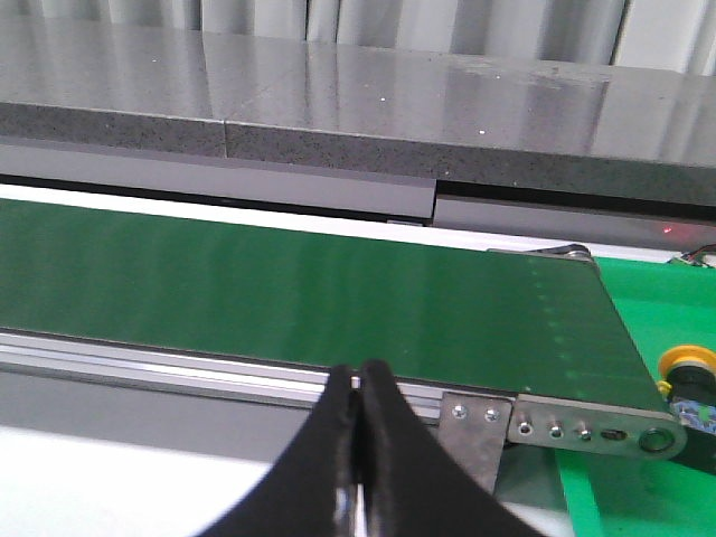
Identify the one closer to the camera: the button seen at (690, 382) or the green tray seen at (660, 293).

button

